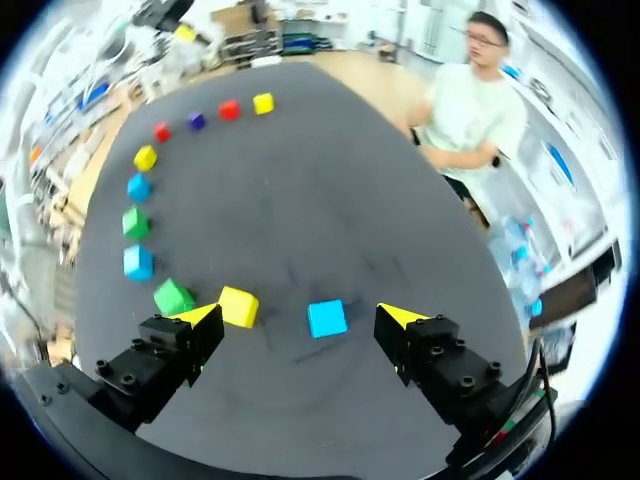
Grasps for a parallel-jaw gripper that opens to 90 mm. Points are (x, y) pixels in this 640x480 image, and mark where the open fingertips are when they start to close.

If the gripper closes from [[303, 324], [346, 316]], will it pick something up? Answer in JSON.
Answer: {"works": true}

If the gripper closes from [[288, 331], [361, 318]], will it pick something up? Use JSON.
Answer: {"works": true}

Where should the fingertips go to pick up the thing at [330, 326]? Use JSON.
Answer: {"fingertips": [[299, 324], [350, 315]]}

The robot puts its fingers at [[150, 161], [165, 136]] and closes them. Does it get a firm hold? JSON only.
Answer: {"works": false, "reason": "finger_hits_object"}

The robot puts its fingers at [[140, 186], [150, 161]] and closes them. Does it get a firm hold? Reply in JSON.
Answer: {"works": false, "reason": "finger_hits_object"}

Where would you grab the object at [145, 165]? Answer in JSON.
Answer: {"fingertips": [[139, 174], [156, 150]]}

